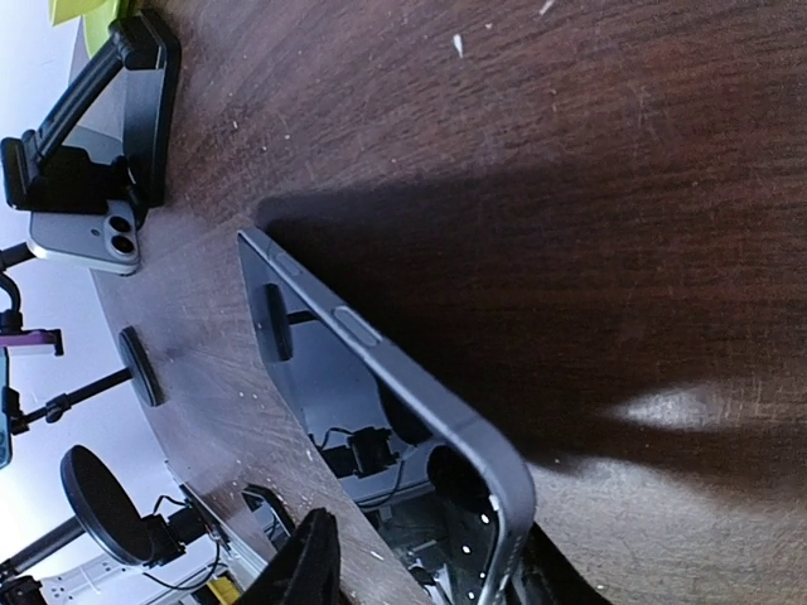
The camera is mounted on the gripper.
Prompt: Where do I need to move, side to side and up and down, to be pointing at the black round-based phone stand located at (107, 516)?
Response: That's 23.4 cm left and 16.2 cm down.

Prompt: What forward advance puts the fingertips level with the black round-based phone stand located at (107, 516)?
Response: Around 9.2 cm to go.

